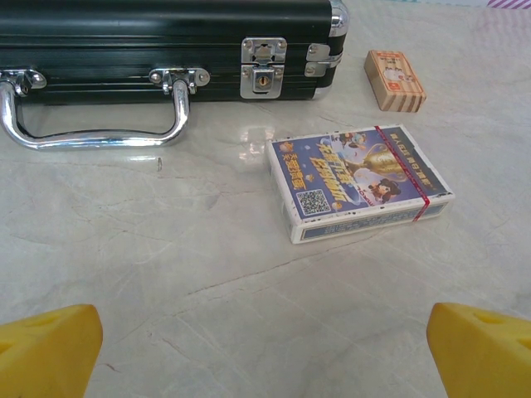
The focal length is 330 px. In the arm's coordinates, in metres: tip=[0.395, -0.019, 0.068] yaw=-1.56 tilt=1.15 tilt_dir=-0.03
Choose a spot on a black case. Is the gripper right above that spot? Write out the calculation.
Black case: at (167, 34)
Going straight down, the gripper lands at: (252, 365)
Gap right in the image ≈ -0.052 m
Gap up in the image ≈ 0.152 m
Image right, in the arm's axes = (cos(yaw), sin(yaw)) = (cos(-1.56), sin(-1.56)) = (0.011, -1.000)
Image up, in the arm's axes = (-sin(yaw), cos(yaw)) = (1.000, 0.011)
Move = gap right × image right + gap up × image up = -0.052 × (0.011, -1.000) + 0.152 × (1.000, 0.011) = (0.151, 0.054) m
Goal = tip + move = (0.395, -0.019) + (0.151, 0.054) = (0.546, 0.035) m
Distance to move = √(0.151² + 0.054²) = 0.160 m
Lined up (within 0.02 m)? 0.160 ≥ 0.02, so no
